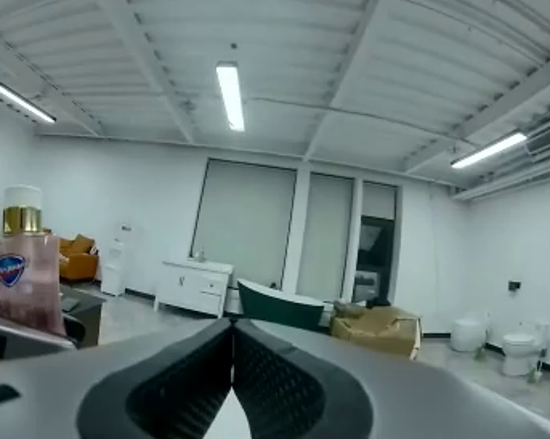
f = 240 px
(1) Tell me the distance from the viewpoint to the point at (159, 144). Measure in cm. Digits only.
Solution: 379.1
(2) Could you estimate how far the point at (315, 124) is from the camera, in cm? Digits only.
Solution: 309.4
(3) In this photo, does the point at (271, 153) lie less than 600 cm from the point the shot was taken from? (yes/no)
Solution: Yes.
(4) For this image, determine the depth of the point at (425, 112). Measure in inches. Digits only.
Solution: 96.5
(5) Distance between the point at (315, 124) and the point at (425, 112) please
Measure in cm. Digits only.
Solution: 136.6
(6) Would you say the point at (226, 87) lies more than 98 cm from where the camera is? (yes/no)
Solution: Yes.
